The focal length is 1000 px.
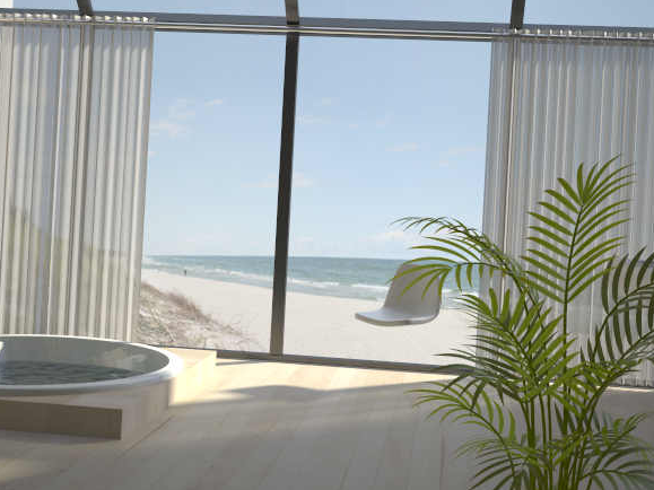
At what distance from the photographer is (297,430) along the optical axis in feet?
14.7

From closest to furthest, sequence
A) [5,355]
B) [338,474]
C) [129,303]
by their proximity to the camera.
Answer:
[338,474], [5,355], [129,303]

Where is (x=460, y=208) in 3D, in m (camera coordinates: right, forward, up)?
(2.17, 16.27, 0.60)

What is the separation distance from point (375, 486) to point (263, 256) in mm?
12865

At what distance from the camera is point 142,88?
20.4 ft

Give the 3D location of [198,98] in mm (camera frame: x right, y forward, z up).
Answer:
(-2088, 16115, 2372)

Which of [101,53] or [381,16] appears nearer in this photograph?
[101,53]

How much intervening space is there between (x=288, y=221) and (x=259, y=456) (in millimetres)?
2453

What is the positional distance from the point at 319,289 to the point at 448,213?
2469 mm

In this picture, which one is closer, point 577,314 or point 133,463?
point 133,463

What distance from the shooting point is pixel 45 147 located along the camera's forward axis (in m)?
6.28

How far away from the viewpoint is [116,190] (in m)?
6.24

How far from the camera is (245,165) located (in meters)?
16.3

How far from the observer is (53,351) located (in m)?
5.77

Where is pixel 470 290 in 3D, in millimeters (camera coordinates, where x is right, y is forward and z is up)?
(2329, 16287, -738)

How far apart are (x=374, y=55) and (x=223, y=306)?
4.81 metres

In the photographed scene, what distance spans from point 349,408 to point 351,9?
12.3 m

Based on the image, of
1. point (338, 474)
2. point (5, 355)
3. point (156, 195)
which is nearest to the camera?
point (338, 474)

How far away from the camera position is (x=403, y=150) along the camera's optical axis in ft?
53.7

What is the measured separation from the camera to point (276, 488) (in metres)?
3.58

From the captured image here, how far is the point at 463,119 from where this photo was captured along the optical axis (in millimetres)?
16203

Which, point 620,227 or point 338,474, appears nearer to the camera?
point 338,474

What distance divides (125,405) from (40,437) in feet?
1.18
